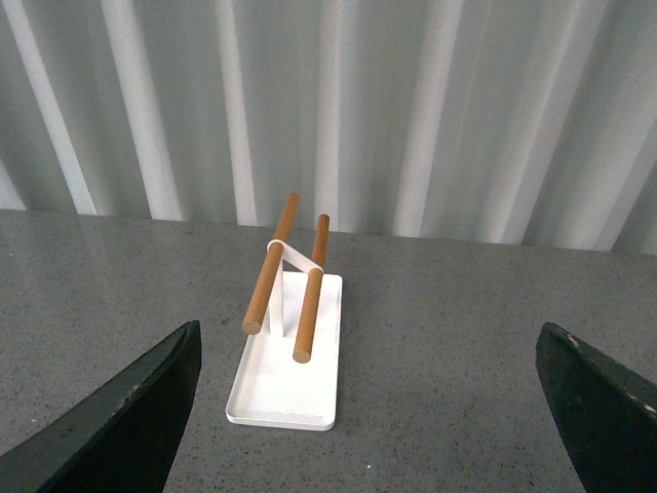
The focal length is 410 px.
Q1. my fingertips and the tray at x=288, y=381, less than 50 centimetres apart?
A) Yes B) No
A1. A) Yes

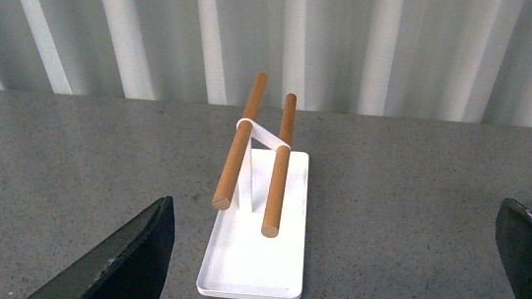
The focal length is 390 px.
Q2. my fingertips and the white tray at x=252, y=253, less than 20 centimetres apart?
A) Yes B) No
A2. B) No

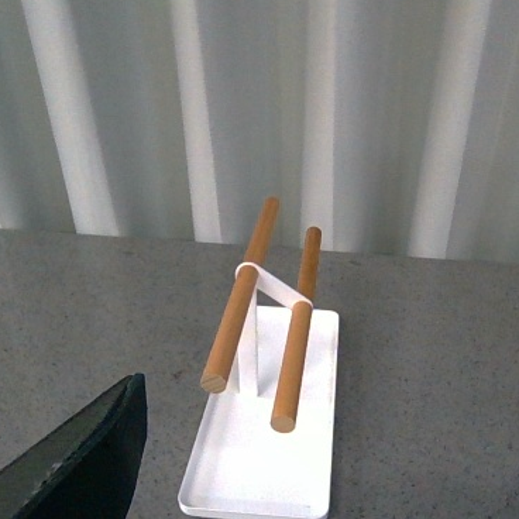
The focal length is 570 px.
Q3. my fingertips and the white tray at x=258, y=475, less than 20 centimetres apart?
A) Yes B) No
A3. B) No

